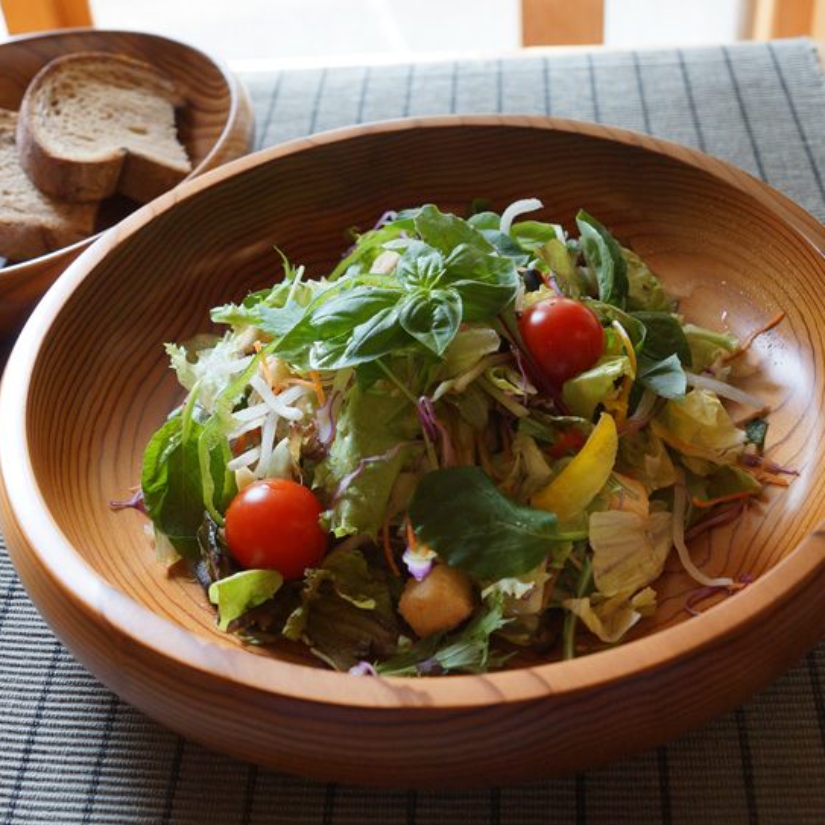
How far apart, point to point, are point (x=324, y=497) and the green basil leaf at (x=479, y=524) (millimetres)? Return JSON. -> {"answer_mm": 51}
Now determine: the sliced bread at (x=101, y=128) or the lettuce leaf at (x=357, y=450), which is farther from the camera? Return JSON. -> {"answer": "sliced bread"}
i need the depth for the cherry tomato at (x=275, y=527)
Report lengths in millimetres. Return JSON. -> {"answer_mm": 385}
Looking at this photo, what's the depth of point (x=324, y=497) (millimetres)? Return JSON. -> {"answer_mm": 404}
